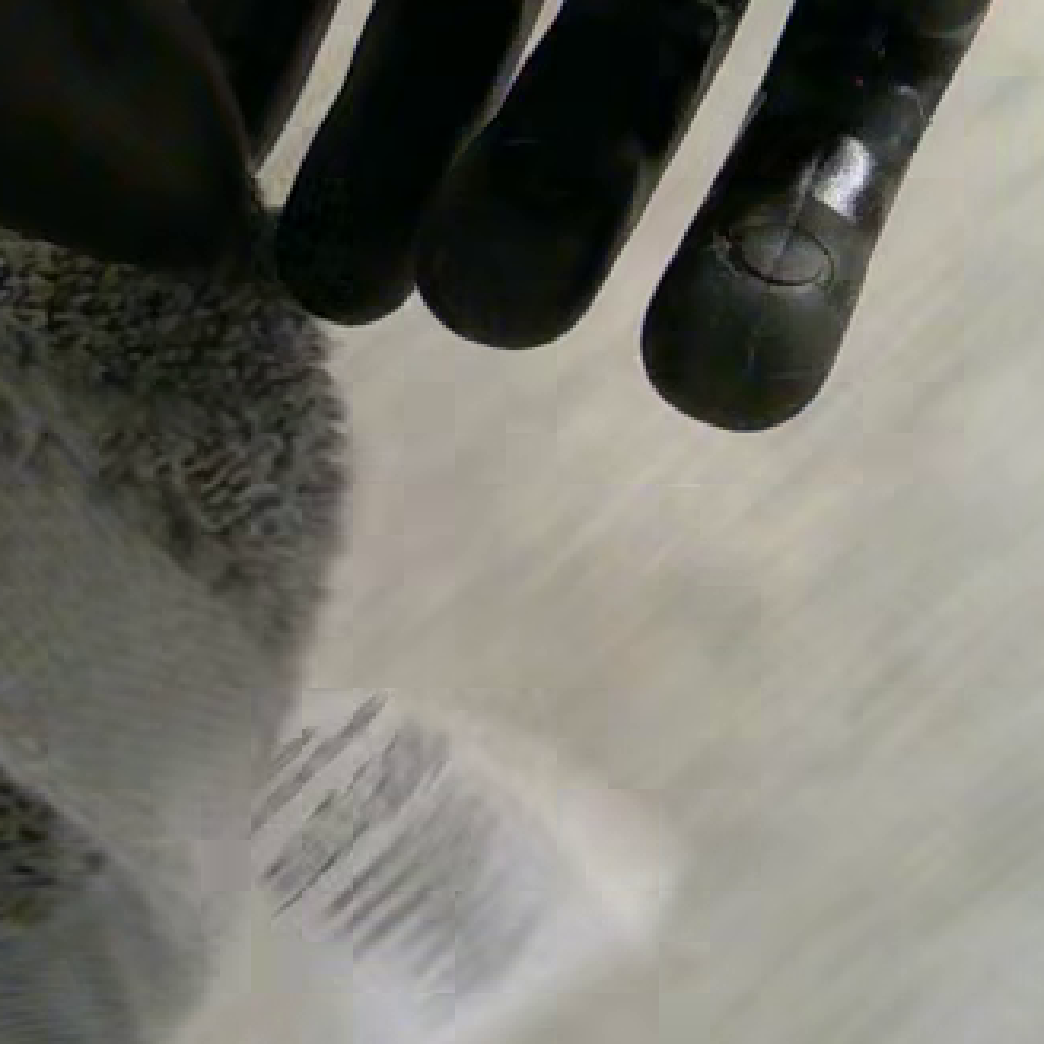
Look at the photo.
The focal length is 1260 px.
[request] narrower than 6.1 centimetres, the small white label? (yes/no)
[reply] No.
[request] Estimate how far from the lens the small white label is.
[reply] Approx. 49.4 centimetres.
